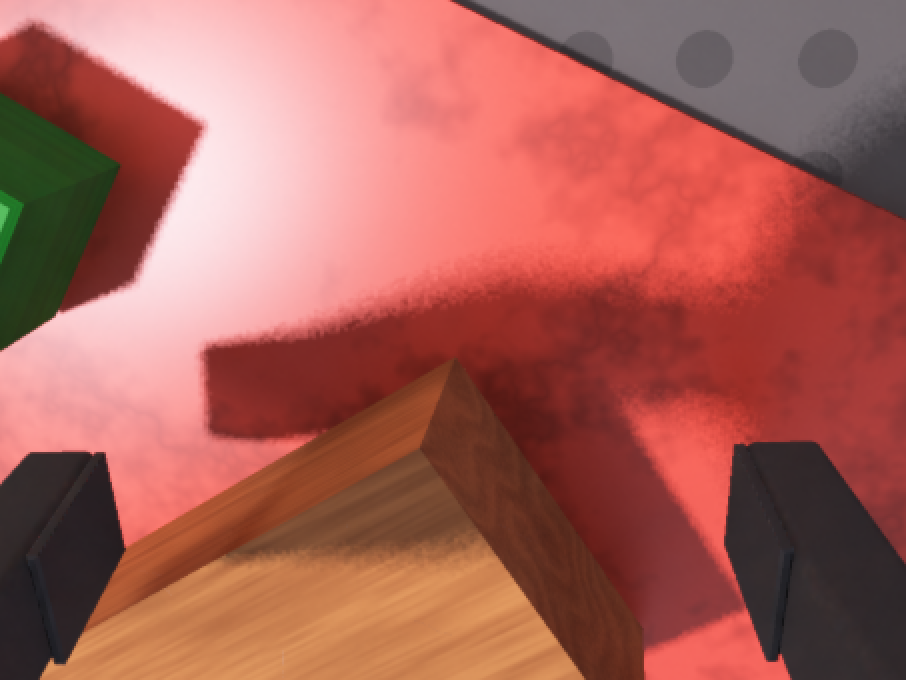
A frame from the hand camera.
<question>left/right + up/down from the tool axis to the block located at (x=343, y=645)
Round it.</question>
<answer>0.01 m left, 0.02 m down</answer>
